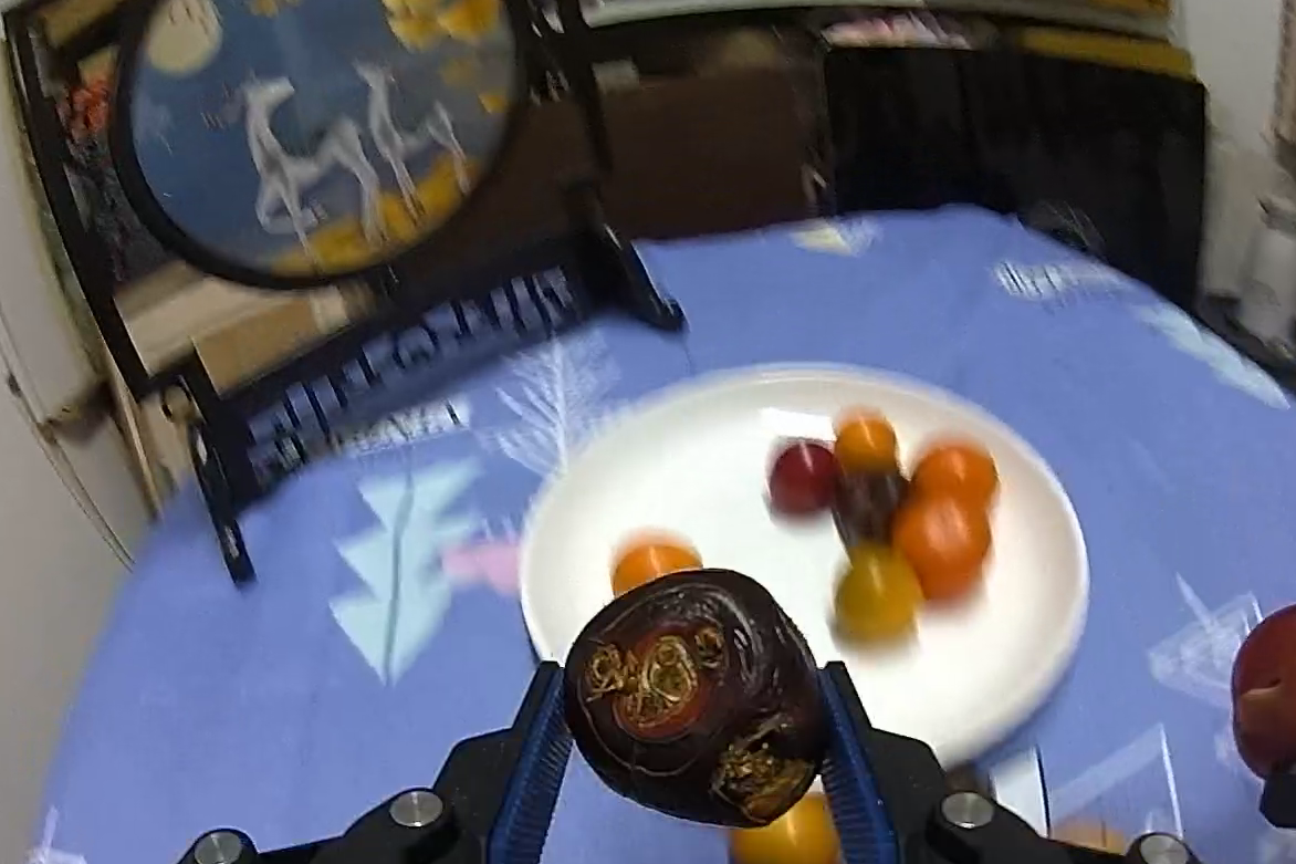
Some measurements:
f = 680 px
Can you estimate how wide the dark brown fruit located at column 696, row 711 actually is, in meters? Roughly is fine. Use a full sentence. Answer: The dark brown fruit located at column 696, row 711 is approximately 0.04 meters in width.
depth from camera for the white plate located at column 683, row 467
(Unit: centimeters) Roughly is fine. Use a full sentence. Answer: The white plate located at column 683, row 467 appears at a camera distance of 37 centimeters.
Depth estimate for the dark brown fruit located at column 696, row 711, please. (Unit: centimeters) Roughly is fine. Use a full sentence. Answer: The distance from the camera to the dark brown fruit located at column 696, row 711 is 10 centimeters.
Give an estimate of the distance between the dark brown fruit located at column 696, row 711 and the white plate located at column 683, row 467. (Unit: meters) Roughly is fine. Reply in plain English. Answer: Straight-line distance, the dark brown fruit located at column 696, row 711 to the white plate located at column 683, row 467: 0.28 meters.
